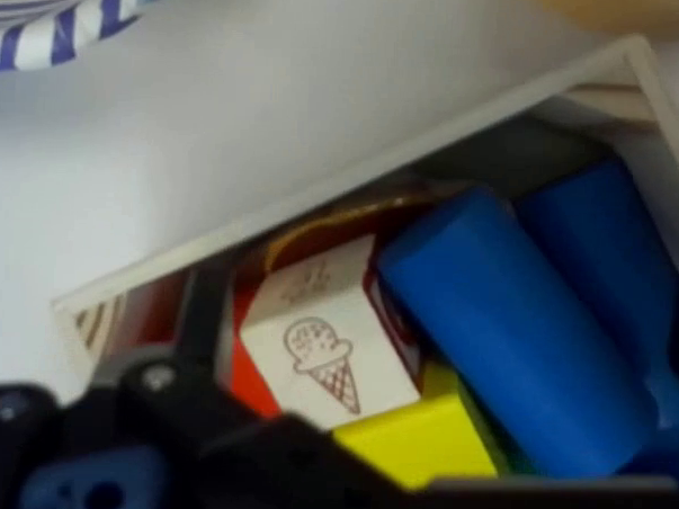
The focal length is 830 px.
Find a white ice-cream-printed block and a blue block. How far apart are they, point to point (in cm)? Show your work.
White ice-cream-printed block: pixel (332, 351), depth ≈ 16.6 cm
Blue block: pixel (467, 273), depth ≈ 16.3 cm
Offset in the image plane ≈ 3.1 cm
Depth offset = 16.6 - 16.3 = 0.3 cm
Straight-line distance = sqrt(offset in the image plane^2 + depth offset^2) = sqrt(3.1^2 + 0.3^2) = 3.1 cm
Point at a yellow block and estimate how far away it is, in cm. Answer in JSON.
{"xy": [422, 441], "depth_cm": 16.7}
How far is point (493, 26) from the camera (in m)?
0.218
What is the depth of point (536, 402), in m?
0.164
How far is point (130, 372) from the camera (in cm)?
11.5
